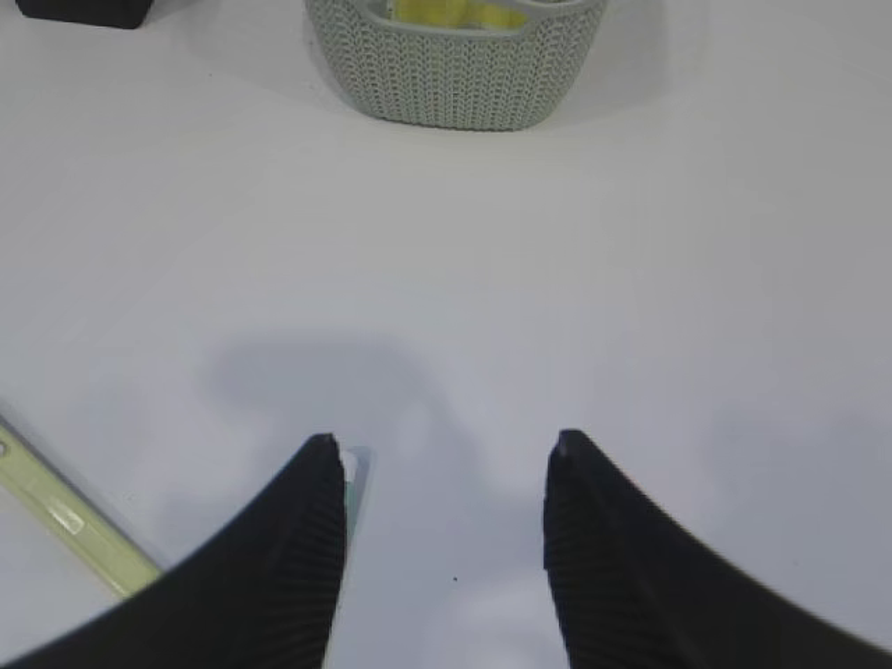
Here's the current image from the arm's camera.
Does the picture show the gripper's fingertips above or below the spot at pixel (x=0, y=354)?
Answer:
below
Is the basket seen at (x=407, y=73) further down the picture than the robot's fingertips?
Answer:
no
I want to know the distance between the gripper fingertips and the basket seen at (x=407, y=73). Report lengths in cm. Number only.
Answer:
25.8
